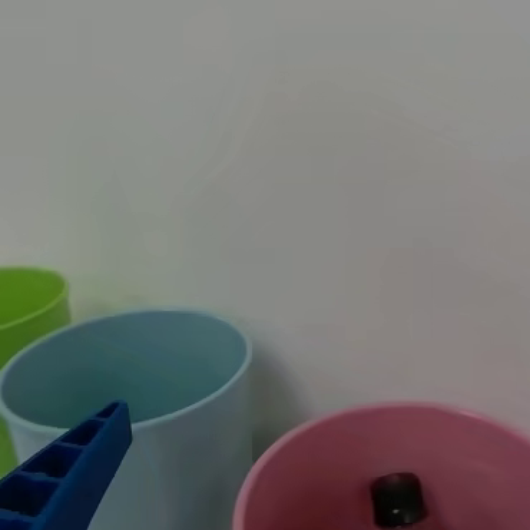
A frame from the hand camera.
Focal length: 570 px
**Let me know whether the black ridged cap exceeds 4 cm in width. True or false?**
false

**What depth does the camera see the black ridged cap at in cm? Leave out the unit.**
32.6

